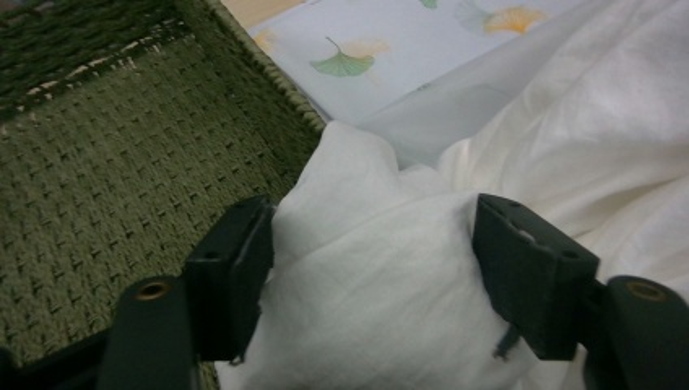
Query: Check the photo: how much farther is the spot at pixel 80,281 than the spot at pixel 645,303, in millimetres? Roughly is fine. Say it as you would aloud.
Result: one hundred sixty-three millimetres
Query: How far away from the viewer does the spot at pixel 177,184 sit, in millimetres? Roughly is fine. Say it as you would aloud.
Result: two hundred fifty-one millimetres
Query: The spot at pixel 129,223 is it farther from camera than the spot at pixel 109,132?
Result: no
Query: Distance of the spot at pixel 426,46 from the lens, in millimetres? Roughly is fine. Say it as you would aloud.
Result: three hundred fourteen millimetres
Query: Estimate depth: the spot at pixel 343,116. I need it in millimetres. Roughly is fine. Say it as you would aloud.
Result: two hundred eighty-six millimetres
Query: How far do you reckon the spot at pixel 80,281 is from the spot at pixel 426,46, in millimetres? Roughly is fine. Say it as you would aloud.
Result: three hundred twenty millimetres
